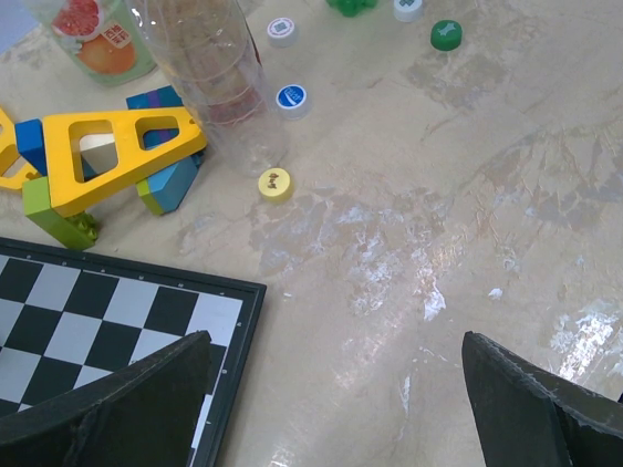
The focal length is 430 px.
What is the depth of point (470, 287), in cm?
33.3
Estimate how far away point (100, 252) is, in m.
0.377
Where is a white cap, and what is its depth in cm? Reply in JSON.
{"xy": [281, 28], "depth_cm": 43.9}
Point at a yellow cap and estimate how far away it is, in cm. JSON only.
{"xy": [274, 183], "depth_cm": 37.2}
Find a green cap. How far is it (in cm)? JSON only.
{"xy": [446, 33], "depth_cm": 41.1}
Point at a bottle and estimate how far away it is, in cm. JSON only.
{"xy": [200, 43], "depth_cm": 25.4}
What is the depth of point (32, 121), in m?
0.356
